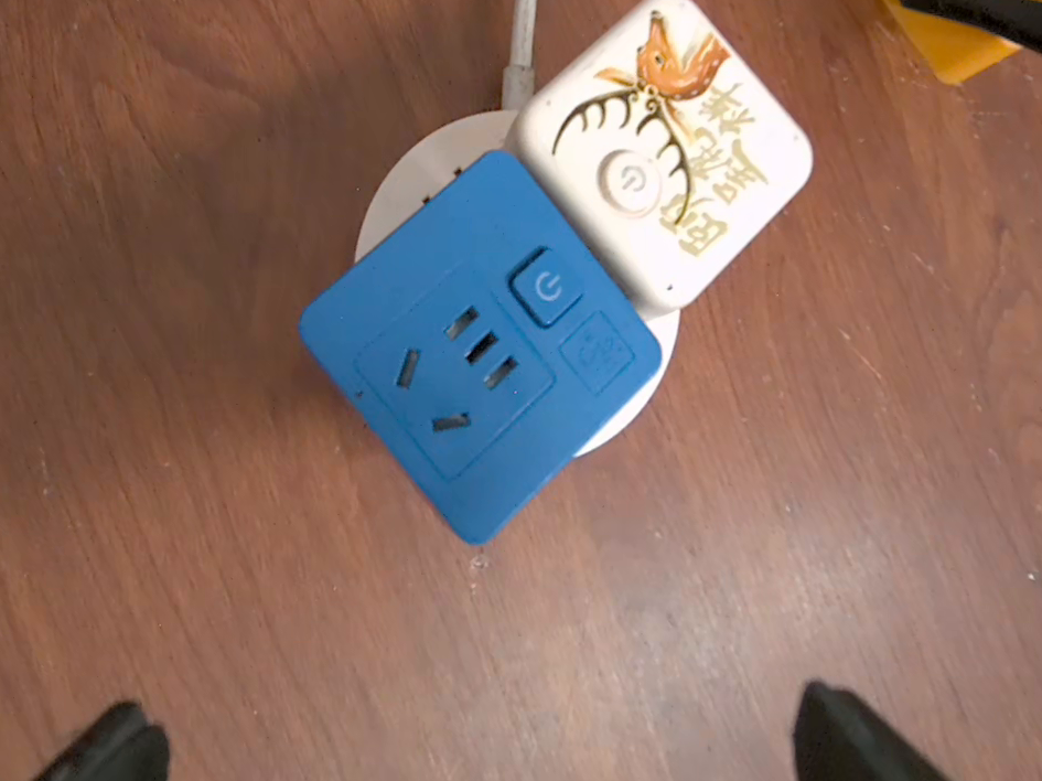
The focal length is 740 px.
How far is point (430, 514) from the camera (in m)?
0.236
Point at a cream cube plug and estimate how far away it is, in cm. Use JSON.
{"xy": [666, 149], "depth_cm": 16.9}
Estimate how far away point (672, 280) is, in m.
0.165
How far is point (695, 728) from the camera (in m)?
0.245
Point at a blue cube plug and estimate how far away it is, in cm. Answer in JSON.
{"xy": [477, 351], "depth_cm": 15.8}
